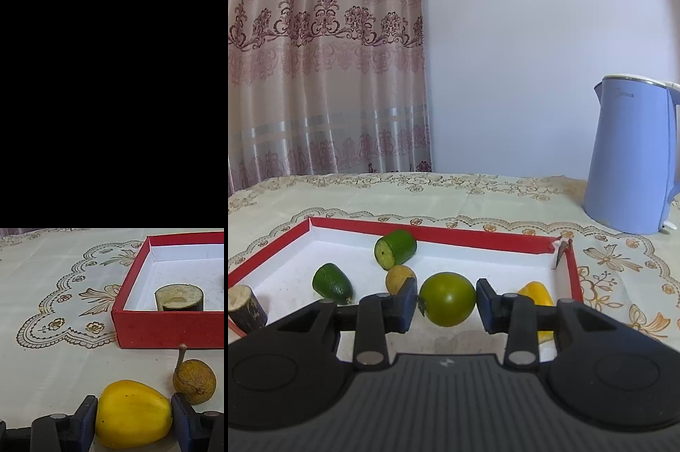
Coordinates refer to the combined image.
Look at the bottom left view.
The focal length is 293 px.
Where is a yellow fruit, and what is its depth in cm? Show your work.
Position in the image: (133, 418)
Opposite edges: (133, 381), (133, 447)
Size in the image = 447 - 381 = 66 px
Actual size: about 3.3 cm
Distance from the camera = focal length * actual size / size in the image = 293 * 3.3 / 66 = 14.7 cm
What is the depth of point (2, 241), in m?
0.650
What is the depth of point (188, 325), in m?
0.199
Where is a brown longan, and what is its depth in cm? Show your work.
Position in the image: (194, 380)
Opposite edges: (176, 365), (212, 396)
Size in the image = sqrt((212 - 176)^2 + (396 - 365)^2) = 48 px
Actual size: about 2.8 cm
Distance from the camera = focal length * actual size / size in the image = 293 * 2.8 / 48 = 17.1 cm
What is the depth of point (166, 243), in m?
0.353
